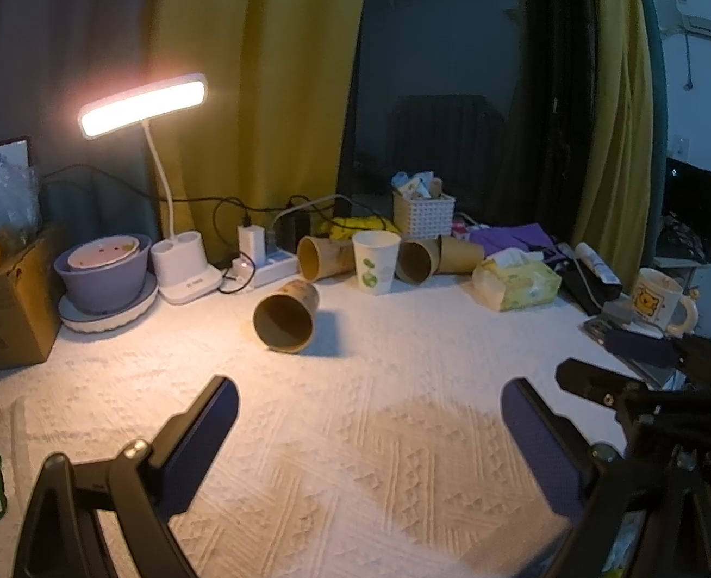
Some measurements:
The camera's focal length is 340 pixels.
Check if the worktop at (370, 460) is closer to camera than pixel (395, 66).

Yep

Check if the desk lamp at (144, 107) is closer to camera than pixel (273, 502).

Nope

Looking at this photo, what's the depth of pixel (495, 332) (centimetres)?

41.8 centimetres

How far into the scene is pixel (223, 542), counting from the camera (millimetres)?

168 millimetres

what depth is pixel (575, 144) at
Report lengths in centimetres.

88.1 centimetres

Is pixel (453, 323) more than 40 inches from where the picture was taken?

Nope

